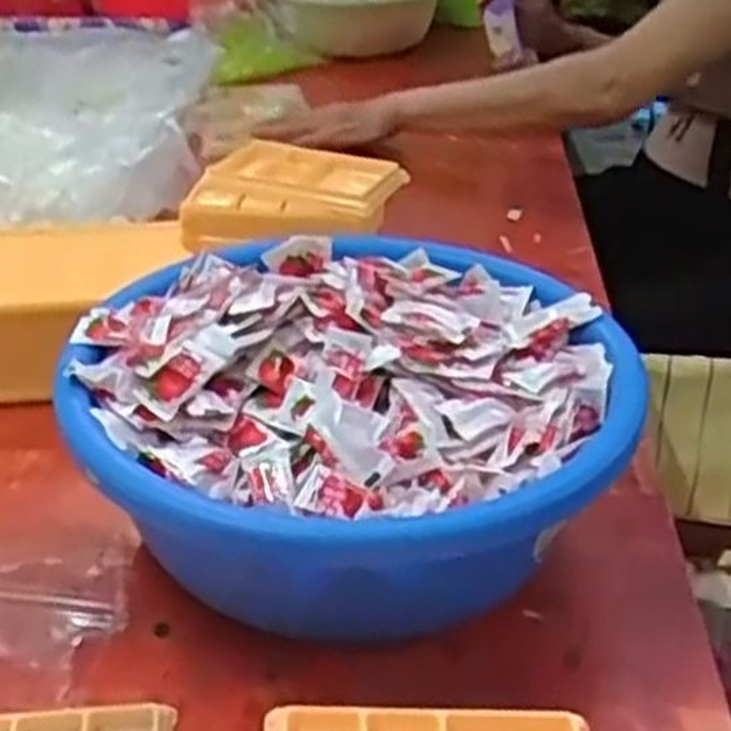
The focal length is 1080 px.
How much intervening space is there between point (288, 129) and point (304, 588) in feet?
2.693

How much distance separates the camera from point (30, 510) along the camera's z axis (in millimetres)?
681

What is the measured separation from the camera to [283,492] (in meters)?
0.564

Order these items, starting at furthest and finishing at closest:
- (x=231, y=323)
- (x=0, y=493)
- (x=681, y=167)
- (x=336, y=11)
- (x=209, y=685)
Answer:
(x=336, y=11), (x=681, y=167), (x=0, y=493), (x=231, y=323), (x=209, y=685)

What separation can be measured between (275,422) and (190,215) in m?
0.247

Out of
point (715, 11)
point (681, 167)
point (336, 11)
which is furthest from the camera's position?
point (336, 11)

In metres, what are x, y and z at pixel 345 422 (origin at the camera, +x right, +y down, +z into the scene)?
(-0.011, 0.030, 0.570)

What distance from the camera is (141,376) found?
58.3 cm

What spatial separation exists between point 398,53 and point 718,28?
561mm

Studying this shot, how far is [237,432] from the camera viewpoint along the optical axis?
593 mm

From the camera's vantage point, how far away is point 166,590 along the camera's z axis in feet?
1.963

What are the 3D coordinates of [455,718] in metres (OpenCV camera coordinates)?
(0.039, 0.153, 0.474)

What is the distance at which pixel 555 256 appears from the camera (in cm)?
104.8

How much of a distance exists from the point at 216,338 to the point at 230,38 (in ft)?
3.346

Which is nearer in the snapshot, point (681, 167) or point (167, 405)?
point (167, 405)

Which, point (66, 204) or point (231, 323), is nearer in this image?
point (231, 323)

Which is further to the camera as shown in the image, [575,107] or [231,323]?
[575,107]

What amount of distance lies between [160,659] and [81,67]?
879mm

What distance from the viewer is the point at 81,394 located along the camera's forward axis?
572 mm

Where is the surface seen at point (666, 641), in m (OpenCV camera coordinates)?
(0.164, 0.151, 0.604)

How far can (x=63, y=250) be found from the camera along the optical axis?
865mm

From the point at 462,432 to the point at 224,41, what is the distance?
1.088 meters

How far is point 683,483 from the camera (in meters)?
1.128
